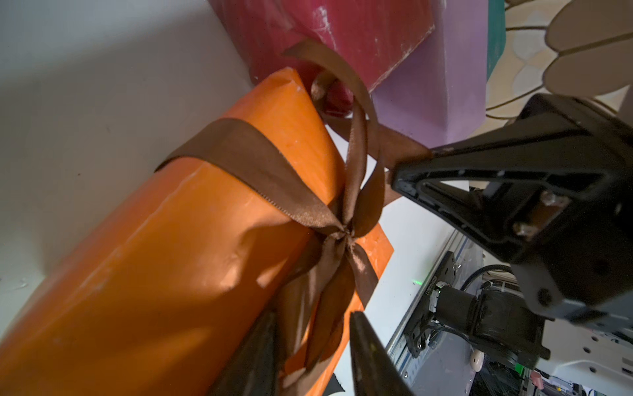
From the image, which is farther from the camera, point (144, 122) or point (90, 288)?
point (144, 122)

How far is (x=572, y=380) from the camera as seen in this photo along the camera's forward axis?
10.54 inches

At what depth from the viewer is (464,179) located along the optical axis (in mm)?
114

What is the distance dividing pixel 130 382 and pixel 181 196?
0.051 meters

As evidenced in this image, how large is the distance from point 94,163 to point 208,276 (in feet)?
0.316

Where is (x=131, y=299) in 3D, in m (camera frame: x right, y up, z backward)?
(-0.052, -0.027, -0.062)

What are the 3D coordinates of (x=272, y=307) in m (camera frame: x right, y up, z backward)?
(-0.018, -0.041, -0.089)

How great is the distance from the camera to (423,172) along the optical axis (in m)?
0.116

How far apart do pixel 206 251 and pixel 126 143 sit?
3.69 inches

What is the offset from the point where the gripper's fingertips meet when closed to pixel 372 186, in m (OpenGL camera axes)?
(0.029, 0.056, -0.019)

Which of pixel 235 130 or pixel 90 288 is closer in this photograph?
pixel 90 288

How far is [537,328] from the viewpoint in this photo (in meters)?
0.303

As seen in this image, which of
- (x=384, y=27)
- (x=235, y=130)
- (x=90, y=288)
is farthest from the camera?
(x=384, y=27)

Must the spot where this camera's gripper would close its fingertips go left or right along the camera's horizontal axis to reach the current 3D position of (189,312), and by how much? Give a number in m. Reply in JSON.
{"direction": "left", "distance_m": 0.041}

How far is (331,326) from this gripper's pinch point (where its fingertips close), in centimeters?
0.8

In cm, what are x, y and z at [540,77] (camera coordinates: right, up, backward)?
(41.3, 20.7, -40.6)

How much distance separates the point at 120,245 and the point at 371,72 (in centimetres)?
13.8

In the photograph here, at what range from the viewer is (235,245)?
0.263 feet

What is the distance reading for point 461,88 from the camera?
219 millimetres

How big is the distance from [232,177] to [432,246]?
0.419 m

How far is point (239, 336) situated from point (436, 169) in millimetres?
115

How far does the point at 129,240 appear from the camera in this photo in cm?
6.2

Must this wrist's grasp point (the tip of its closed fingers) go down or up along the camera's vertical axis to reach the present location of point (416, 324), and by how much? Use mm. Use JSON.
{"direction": "down", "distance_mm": 147}

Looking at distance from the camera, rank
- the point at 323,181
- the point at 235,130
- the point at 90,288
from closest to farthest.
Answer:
the point at 90,288 < the point at 235,130 < the point at 323,181

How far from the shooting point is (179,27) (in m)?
0.131

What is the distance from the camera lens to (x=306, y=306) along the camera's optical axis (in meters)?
0.089

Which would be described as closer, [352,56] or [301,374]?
[301,374]
